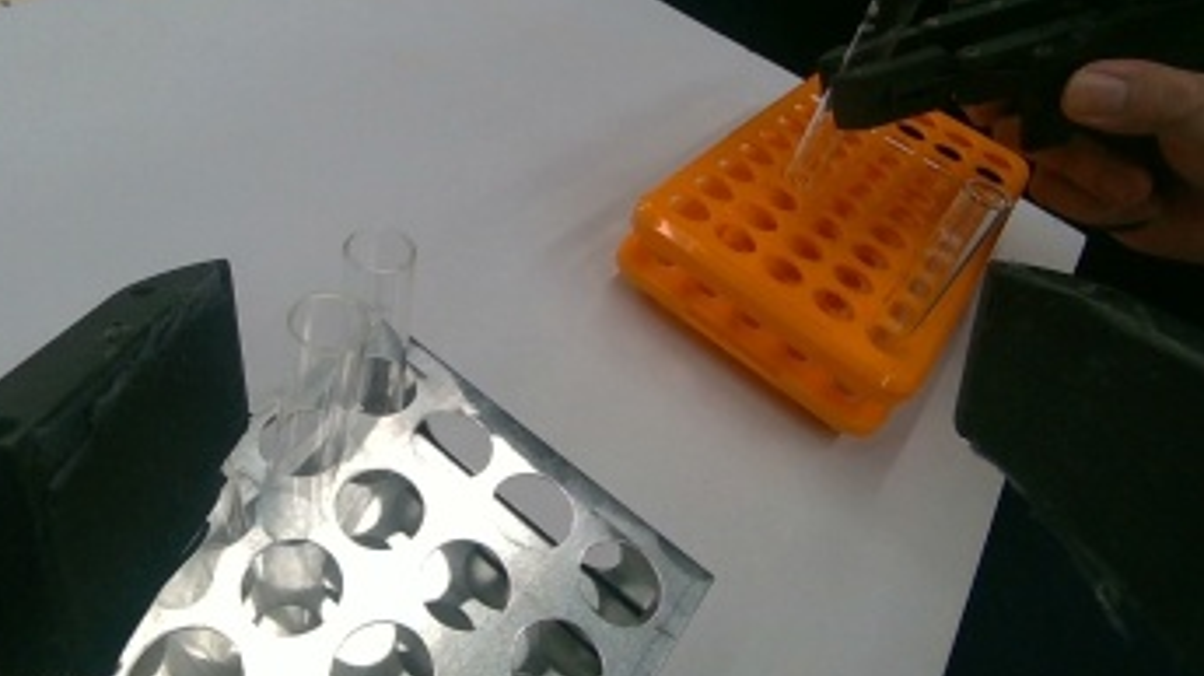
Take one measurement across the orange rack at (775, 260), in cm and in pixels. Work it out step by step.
True size: about 12.3 cm
Edge pixels: (699, 162), (960, 311)
Size in the image = sqrt((960 - 699)^2 + (311 - 162)^2) = 301 px
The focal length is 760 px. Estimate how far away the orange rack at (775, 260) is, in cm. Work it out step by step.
Depth = focal length * true size / size in the image = 760 * 12.3 / 301 = 31.1 cm
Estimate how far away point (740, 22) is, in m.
1.15
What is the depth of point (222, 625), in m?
0.14
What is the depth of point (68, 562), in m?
0.06
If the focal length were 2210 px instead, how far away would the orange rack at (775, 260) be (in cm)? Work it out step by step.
Depth = focal length * true size / size in the image = 2210 * 12.3 / 301 = 90.3 cm
